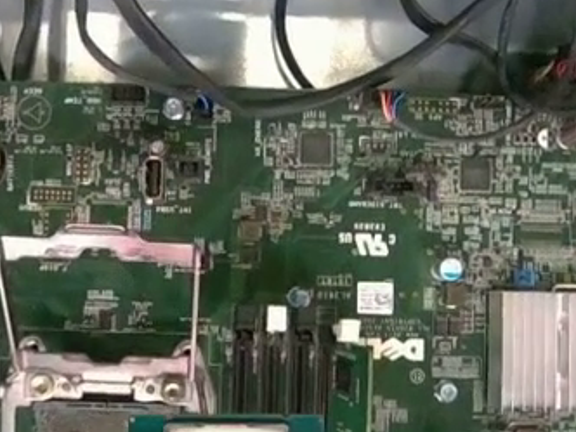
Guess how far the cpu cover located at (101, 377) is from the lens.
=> Approximately 229 mm.
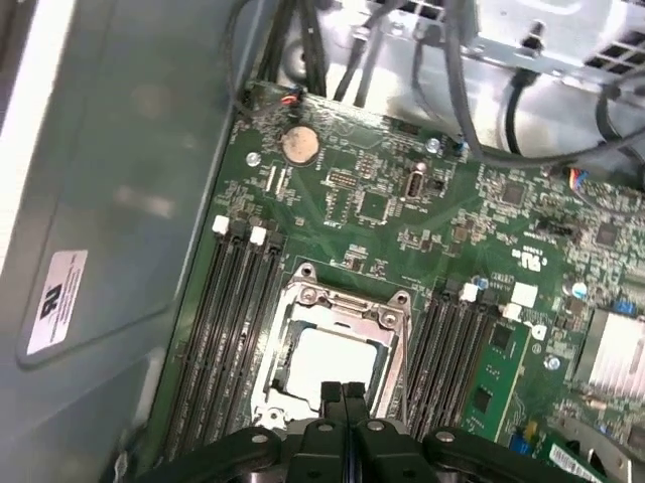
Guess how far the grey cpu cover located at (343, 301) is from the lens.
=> Approximately 220 mm.
